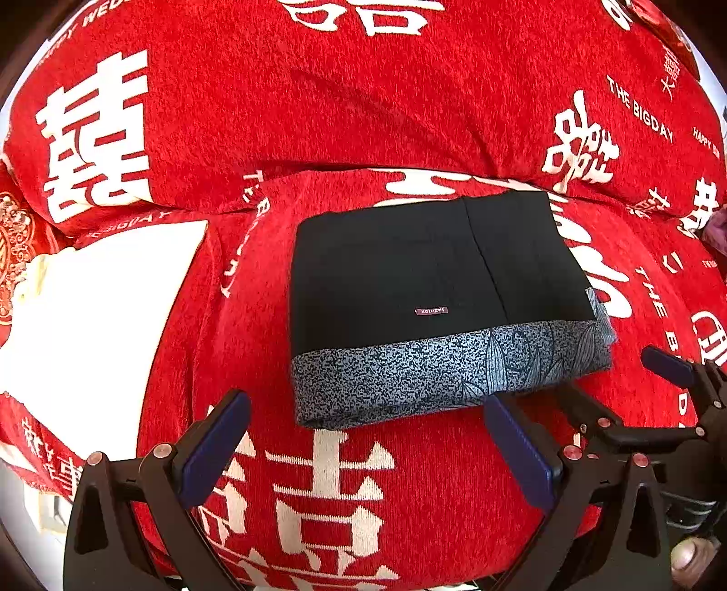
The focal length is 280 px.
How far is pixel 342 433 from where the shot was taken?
0.197m

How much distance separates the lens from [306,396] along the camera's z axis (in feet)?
0.516

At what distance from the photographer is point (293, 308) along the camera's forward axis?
0.648 ft

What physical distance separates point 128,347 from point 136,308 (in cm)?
5.5

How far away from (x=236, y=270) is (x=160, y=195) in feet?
0.749

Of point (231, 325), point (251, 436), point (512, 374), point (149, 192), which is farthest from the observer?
point (149, 192)

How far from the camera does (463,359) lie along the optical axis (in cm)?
15.9

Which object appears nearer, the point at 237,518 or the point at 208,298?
the point at 237,518

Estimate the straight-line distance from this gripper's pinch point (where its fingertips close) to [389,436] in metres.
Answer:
0.090

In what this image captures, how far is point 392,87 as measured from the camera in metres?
0.284

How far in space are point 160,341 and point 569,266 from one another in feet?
1.388

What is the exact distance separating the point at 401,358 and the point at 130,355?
1.004 ft

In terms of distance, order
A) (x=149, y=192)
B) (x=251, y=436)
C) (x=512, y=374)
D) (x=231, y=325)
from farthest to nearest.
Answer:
(x=149, y=192) → (x=231, y=325) → (x=251, y=436) → (x=512, y=374)

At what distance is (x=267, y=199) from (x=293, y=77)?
19.5 centimetres

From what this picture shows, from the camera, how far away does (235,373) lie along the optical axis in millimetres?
238

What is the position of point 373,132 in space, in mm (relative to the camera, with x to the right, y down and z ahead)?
(11, -245, 335)

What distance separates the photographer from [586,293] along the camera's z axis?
7.58 inches

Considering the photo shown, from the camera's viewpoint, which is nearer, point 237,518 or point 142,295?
point 237,518

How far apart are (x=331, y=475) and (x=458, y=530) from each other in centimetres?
10.9

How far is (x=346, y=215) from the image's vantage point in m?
0.256

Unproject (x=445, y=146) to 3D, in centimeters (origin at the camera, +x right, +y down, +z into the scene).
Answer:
(11.6, -23.5, 34.5)

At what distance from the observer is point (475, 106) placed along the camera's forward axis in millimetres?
295

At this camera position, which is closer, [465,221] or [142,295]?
[465,221]

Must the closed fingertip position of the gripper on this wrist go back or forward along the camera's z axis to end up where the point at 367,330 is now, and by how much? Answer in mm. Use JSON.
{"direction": "forward", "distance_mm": 44}

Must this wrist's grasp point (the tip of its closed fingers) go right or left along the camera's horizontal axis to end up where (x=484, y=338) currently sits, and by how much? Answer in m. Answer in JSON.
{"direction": "right", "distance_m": 0.074}

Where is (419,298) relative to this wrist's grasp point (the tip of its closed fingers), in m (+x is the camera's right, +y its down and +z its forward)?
(0.037, -0.042, 0.059)

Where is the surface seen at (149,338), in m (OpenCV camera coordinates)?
(-0.248, 0.033, 0.253)
